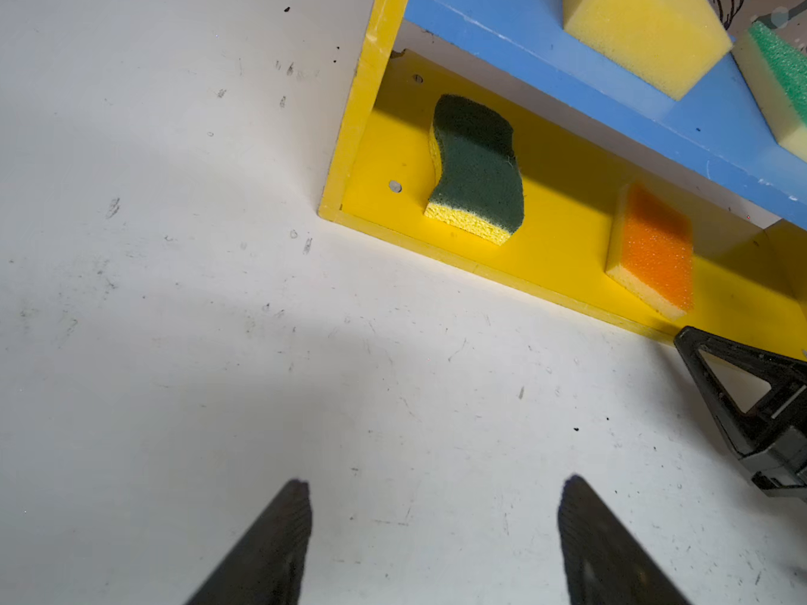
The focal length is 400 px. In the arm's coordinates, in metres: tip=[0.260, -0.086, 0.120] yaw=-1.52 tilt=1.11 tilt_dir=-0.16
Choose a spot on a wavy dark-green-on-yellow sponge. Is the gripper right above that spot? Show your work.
Wavy dark-green-on-yellow sponge: at (477, 197)
Where the gripper would land: (328, 531)
Offset right in the image ~ 0.067 m
Offset up in the image ~ 0.180 m
Image right, in the arm's axes = (cos(yaw), sin(yaw)) = (cos(-1.52), sin(-1.52)) = (0.051, -0.999)
Image up, in the arm's axes = (-sin(yaw), cos(yaw)) = (0.999, 0.051)
Move = offset right * image right + offset up * image up = 0.067 * (0.051, -0.999) + 0.180 * (0.999, 0.051) = (0.183, -0.058) m
Target = tip + move = (0.260, -0.086) + (0.183, -0.058) = (0.443, -0.144) m
Distance to move = sqrt(0.183**2 + (-0.058)**2) = 0.192 m
Lined up (within 0.02 m)? 0.192 >= 0.02, so no
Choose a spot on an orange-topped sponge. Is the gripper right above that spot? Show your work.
Orange-topped sponge: at (651, 234)
Where the gripper would land: (328, 531)
Offset right in the image ~ 0.243 m
Offset up in the image ~ 0.207 m
Image right, in the arm's axes = (cos(yaw), sin(yaw)) = (cos(-1.52), sin(-1.52)) = (0.051, -0.999)
Image up, in the arm's axes = (-sin(yaw), cos(yaw)) = (0.999, 0.051)
Move = offset right * image right + offset up * image up = 0.243 * (0.051, -0.999) + 0.207 * (0.999, 0.051) = (0.219, -0.232) m
Target = tip + move = (0.260, -0.086) + (0.219, -0.232) = (0.479, -0.318) m
Distance to move = sqrt(0.219**2 + (-0.232)**2) = 0.319 m
Lined up (within 0.02 m)? 0.319 >= 0.02, so no
